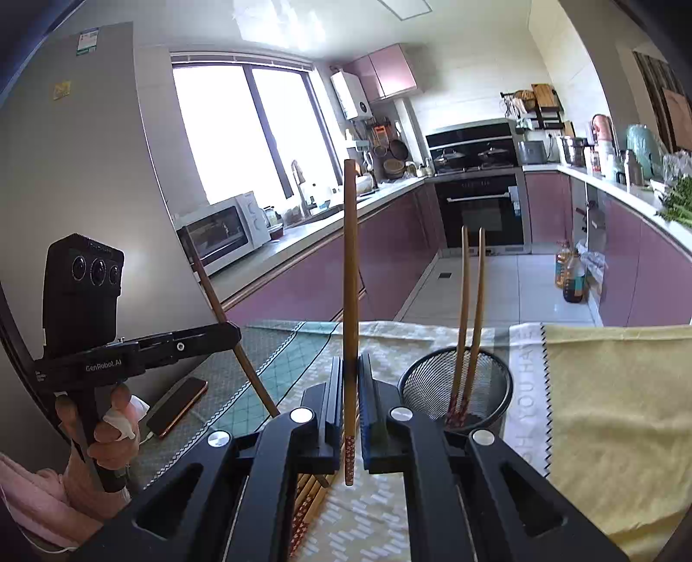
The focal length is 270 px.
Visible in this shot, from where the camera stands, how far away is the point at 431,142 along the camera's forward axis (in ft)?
7.384

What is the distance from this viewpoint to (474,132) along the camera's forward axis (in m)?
1.943

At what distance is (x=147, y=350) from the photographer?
0.390 feet

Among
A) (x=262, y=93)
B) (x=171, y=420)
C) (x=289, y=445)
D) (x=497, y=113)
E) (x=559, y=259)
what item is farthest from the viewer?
(x=497, y=113)

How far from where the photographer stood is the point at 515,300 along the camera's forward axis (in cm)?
151.4

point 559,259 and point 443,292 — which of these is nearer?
point 559,259

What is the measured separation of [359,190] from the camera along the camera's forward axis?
6.590ft

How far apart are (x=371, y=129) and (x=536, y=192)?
1742mm

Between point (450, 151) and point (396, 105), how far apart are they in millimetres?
809

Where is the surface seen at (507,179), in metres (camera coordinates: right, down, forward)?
(1.318, -0.987, 1.729)

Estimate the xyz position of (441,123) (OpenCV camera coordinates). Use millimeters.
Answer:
(971, -1808, 2176)

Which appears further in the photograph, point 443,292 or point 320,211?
point 443,292

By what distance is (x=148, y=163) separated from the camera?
42.8 centimetres

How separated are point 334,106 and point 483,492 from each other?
2673 millimetres

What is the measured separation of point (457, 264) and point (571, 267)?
1.100m

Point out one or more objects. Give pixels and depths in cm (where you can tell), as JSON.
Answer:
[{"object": "yellow towel", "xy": [613, 410]}, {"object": "black mesh holder", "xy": [497, 389]}, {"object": "lighter chopstick", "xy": [350, 302], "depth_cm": 11.3}, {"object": "phone", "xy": [177, 407], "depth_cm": 37.9}]

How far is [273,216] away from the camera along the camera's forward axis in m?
1.511

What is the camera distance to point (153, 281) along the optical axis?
0.472m
